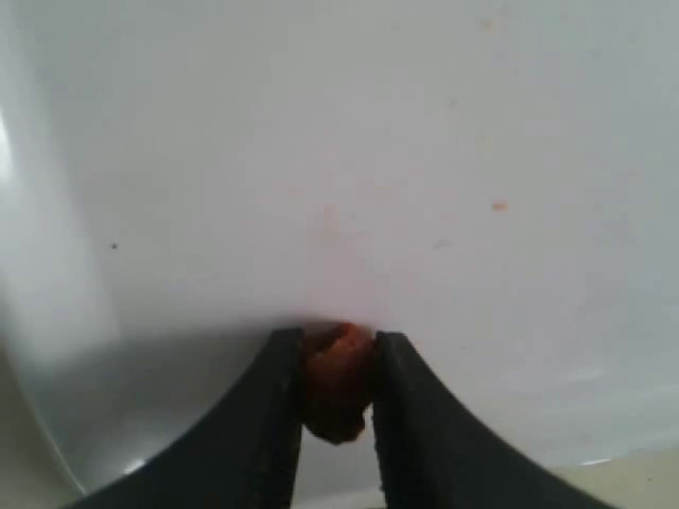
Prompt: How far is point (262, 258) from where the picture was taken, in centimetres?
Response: 11.1 centimetres.

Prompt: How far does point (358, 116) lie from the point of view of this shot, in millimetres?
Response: 101 millimetres.

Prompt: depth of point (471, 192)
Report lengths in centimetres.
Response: 11.1 centimetres.

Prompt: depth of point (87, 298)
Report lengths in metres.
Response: 0.109 metres.

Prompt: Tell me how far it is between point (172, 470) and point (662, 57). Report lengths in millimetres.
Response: 113 millimetres.

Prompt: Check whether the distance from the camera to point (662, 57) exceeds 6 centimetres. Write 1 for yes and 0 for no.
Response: 1

